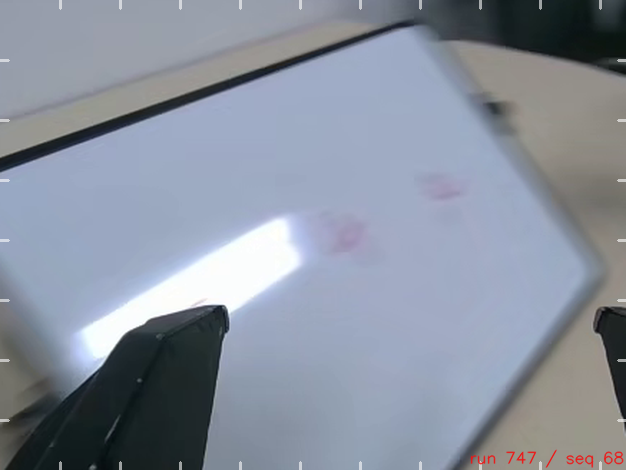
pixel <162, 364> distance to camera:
7cm
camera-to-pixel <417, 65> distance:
34cm
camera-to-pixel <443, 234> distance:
29cm
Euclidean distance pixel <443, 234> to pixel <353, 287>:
7cm
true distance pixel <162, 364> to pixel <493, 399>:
23cm
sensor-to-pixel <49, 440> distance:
6cm
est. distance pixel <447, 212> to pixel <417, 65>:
10cm
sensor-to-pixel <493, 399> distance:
27cm
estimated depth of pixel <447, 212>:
30cm
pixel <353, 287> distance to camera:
25cm
